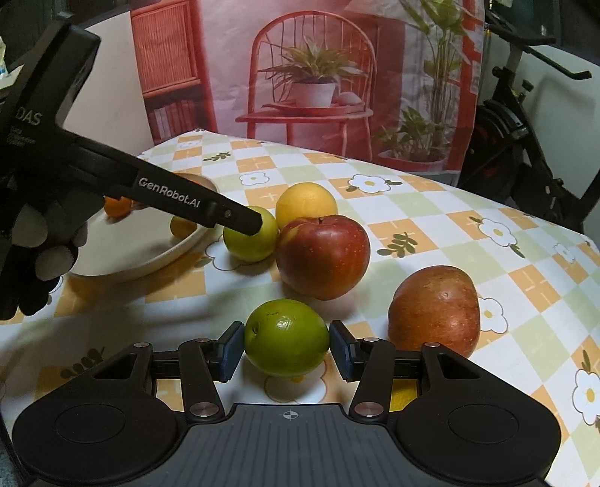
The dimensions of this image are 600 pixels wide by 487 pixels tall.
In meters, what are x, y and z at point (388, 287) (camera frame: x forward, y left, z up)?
(0.216, -0.082, -0.021)

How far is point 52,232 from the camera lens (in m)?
0.116

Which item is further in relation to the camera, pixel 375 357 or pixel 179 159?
pixel 179 159

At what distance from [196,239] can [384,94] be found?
884 mm

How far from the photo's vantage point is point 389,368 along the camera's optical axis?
2.97 inches

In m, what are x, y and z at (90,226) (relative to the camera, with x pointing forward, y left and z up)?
(0.287, 0.248, 0.044)

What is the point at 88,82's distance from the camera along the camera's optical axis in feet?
2.475

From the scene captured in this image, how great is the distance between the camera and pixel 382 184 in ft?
1.144

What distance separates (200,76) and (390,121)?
0.659 metres

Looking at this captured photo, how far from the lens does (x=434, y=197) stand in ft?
1.067

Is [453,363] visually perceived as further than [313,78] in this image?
No

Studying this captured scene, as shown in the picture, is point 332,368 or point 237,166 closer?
point 332,368

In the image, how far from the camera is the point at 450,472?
3.3 cm

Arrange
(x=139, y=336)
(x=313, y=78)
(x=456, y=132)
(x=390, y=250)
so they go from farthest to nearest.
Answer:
(x=456, y=132)
(x=313, y=78)
(x=390, y=250)
(x=139, y=336)

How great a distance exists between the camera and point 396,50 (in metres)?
0.680

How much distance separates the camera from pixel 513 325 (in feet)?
0.564

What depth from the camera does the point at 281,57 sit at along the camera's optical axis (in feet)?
2.182

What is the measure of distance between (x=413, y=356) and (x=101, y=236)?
333 mm

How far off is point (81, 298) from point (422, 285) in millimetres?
285

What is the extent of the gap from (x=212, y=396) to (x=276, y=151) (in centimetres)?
43.9

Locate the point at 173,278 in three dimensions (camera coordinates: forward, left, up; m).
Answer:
(0.232, 0.101, -0.015)

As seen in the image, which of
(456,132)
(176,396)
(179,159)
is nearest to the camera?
(176,396)

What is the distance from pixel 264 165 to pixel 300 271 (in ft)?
0.888
